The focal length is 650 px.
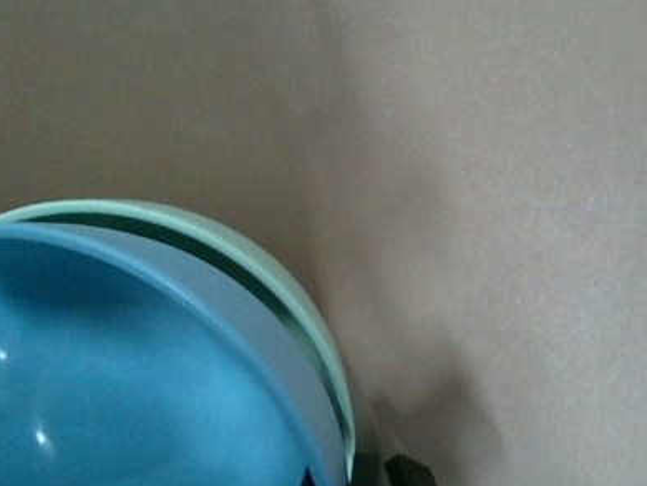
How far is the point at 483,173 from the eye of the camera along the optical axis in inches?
8.04

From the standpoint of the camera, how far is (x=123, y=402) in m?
0.20

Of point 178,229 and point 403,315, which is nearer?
point 178,229

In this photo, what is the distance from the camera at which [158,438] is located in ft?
0.66

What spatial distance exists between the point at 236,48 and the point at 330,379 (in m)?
0.11

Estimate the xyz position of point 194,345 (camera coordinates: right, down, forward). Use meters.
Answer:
(-0.037, 0.030, 0.192)

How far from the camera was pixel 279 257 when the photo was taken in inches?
8.67

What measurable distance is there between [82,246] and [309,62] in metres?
0.10

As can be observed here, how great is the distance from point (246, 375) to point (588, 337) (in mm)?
116

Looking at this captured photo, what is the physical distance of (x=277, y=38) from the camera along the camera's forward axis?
0.667 ft

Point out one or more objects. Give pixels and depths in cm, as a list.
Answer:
- green bowl (284, 301): 16.9 cm
- blue bowl (34, 430): 19.3 cm

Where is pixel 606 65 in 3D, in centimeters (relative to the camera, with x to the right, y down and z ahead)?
(8.6, -5.4, 19.1)

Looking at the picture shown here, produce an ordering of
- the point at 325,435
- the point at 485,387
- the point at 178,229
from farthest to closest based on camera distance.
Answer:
the point at 485,387 > the point at 178,229 > the point at 325,435

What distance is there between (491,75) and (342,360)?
108 mm

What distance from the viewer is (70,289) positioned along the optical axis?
179 mm

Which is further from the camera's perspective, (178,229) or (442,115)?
(442,115)

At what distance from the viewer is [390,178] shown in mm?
209

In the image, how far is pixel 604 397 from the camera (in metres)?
0.22
